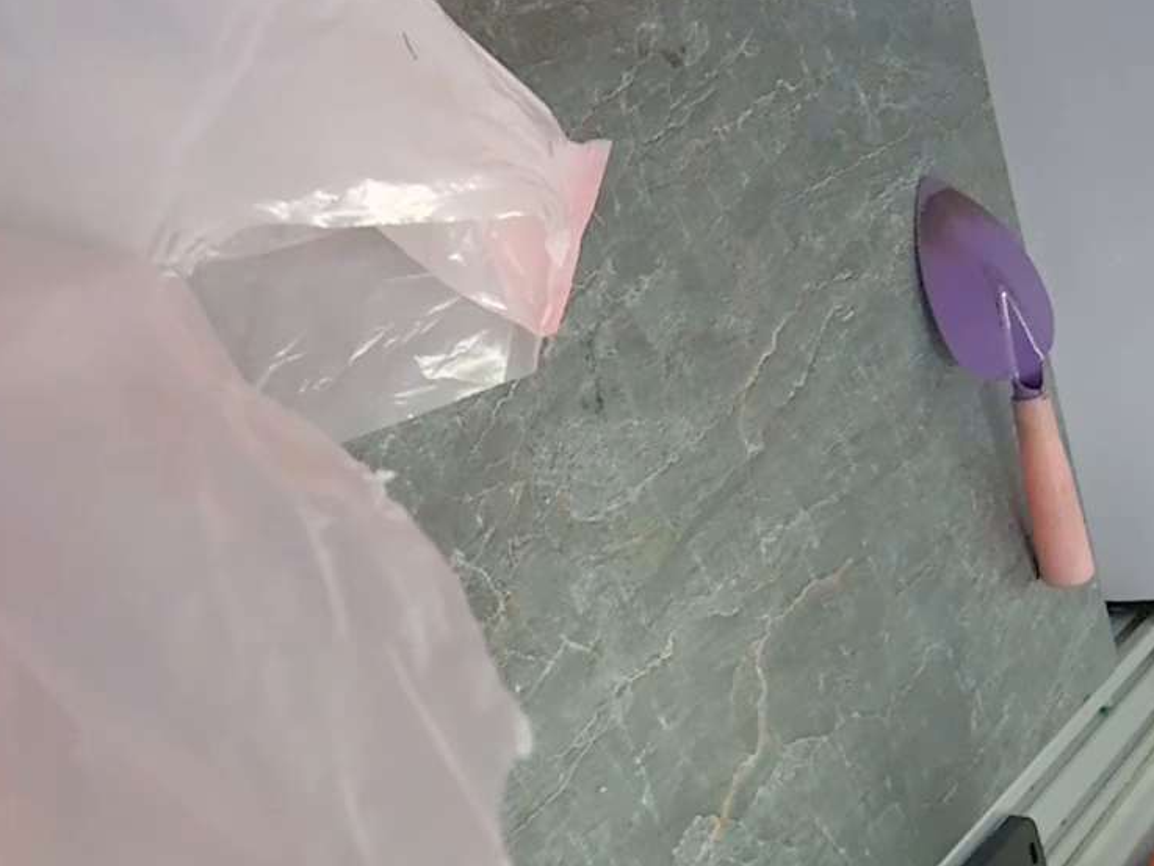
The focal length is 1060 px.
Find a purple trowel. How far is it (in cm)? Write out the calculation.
Position in the image: (974, 265)
Opposite edges: (937, 180), (1091, 547)
Span in pixels = √((1091 − 937)² + (547 − 180)²) = 398 px
Actual span ≈ 19.8 cm
Distance from the camera = focal length × actual span ÷ span in pixels = 1060 × 19.8 ÷ 398 = 52.7 cm
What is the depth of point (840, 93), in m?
0.49
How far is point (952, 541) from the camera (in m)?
0.52
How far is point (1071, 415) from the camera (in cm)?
63.7
